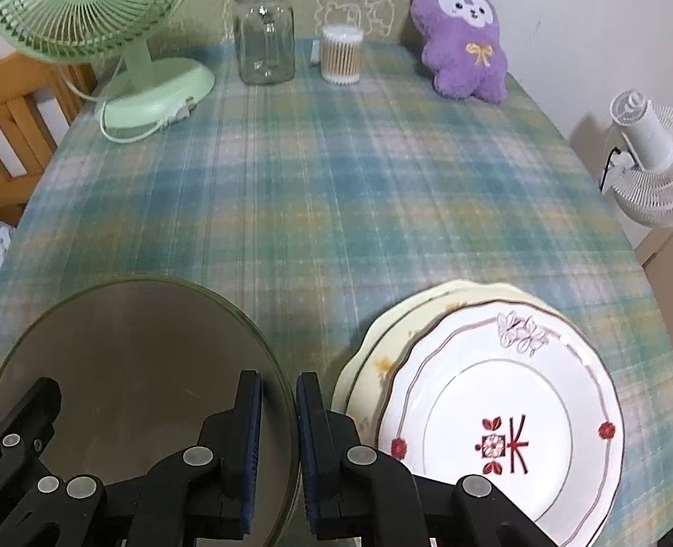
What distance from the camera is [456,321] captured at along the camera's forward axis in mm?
220

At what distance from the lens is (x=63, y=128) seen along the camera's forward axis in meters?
0.534

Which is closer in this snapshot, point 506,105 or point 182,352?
point 182,352

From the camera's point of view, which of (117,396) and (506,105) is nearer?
(117,396)

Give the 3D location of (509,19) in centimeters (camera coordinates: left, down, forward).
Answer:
(-32.4, -44.2, 49.3)

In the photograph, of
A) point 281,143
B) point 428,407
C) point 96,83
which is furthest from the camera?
point 96,83

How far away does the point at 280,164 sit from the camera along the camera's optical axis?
0.358 m

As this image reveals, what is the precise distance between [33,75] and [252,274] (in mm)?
559

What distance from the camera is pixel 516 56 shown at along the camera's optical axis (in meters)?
0.559

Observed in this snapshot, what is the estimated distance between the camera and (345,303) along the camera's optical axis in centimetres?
27.9

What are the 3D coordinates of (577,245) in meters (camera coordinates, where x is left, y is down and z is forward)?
(-0.263, -0.033, 0.342)

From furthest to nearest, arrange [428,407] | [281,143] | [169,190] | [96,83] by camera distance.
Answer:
[96,83] > [281,143] > [169,190] > [428,407]

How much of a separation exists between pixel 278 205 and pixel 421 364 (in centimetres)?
19.3

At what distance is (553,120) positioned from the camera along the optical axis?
2.250ft

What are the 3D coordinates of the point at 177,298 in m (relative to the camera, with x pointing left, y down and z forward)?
(0.059, 0.009, 0.130)

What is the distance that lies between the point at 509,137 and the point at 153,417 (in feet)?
1.605

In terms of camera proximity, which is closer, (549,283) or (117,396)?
(117,396)

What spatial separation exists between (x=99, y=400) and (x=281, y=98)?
408mm

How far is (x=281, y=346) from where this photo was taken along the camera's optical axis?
0.256 meters

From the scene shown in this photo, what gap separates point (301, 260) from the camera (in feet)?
0.973

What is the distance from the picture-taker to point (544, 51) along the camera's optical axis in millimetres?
545

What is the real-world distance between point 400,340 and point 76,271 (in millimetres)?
273

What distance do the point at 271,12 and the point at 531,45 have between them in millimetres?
494
